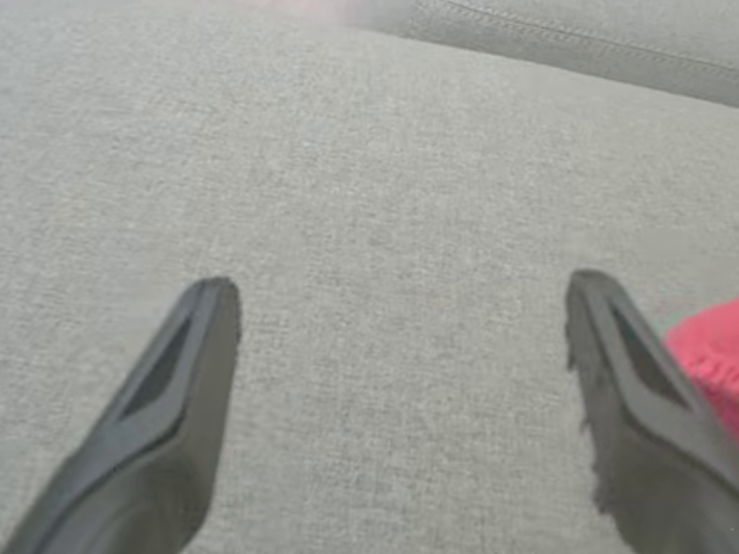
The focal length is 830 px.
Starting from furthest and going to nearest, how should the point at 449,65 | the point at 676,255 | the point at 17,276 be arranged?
1. the point at 449,65
2. the point at 676,255
3. the point at 17,276

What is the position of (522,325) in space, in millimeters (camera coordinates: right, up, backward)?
(49, -15, -266)

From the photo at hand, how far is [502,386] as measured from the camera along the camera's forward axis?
0.25 m

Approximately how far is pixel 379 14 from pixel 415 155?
36.5 cm

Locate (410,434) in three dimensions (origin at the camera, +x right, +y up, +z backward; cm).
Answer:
(1.1, -4.2, -22.8)

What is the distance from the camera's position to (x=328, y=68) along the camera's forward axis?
397 mm

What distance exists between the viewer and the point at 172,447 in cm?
8.1

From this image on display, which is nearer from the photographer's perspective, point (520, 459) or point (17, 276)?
point (520, 459)

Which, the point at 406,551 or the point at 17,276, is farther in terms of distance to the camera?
the point at 17,276

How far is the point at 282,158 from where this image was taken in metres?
0.32

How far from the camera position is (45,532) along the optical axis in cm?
7.1

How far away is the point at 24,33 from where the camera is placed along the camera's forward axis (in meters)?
0.38

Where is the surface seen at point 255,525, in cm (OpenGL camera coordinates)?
(-2.7, -5.9, -20.3)

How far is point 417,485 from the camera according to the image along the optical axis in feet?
0.71

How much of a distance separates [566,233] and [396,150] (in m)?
0.08

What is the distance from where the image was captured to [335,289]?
0.27 metres

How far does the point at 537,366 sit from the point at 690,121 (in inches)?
9.15

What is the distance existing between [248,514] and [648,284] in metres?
0.16

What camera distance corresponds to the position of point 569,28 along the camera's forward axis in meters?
0.61

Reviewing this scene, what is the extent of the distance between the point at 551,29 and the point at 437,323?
16.56 inches

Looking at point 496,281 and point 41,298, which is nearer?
point 41,298

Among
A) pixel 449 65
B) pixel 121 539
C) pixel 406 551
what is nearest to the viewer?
pixel 121 539

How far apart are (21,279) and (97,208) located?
0.04m
